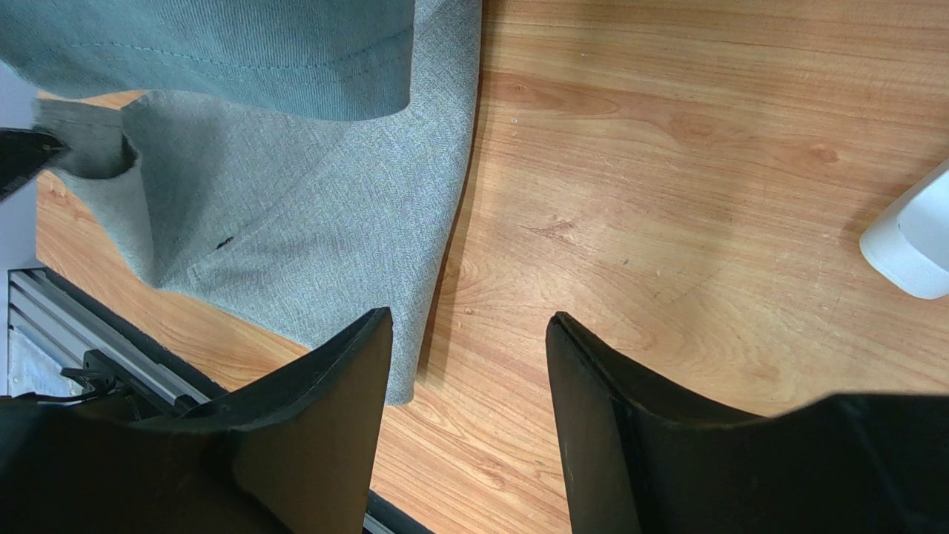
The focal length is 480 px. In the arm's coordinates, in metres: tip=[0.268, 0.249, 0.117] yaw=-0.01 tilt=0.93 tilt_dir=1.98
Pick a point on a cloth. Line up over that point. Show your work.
Cloth: pixel (275, 213)
Where the gripper would land: (570, 287)
Gap right in the image ~ -0.214 m
Gap up in the image ~ 0.044 m
Image right, in the arm's axes = (cos(yaw), sin(yaw)) = (cos(-0.01), sin(-0.01)) = (1.000, -0.010)
Image up, in the arm's axes = (-sin(yaw), cos(yaw)) = (0.010, 1.000)
Move = gap right * image right + gap up * image up = -0.214 * (1.000, -0.010) + 0.044 * (0.010, 1.000) = (-0.214, 0.046) m
New position = tip + move = (0.268, 0.249) + (-0.214, 0.046) = (0.054, 0.295) m
Length of the move = sqrt((-0.214)**2 + 0.046**2) = 0.219 m
Lined up to begin with (within 0.02 m)? 0.219 >= 0.02, so no
